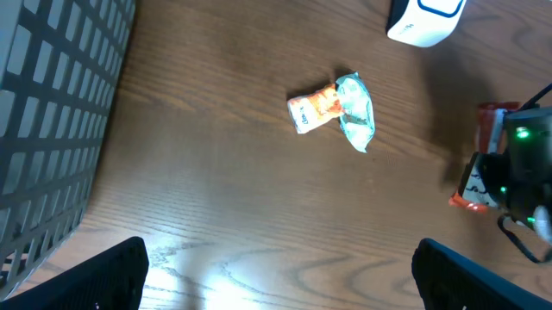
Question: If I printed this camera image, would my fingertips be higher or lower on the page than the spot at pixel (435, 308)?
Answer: higher

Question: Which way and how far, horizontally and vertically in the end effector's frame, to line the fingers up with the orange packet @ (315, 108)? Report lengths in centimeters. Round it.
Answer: 5 centimeters right, 4 centimeters down

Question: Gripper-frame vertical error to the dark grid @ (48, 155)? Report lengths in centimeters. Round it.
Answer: 2 centimeters down

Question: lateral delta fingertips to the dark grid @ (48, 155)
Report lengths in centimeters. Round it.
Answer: 17 centimeters left

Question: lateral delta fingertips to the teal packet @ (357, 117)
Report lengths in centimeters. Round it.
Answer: 12 centimeters right

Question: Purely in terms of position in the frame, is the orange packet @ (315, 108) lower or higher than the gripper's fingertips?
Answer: higher

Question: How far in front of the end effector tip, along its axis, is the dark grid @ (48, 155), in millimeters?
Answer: 117 millimeters

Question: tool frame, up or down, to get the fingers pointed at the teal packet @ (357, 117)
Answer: down

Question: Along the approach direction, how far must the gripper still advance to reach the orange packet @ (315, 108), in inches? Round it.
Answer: 12 inches

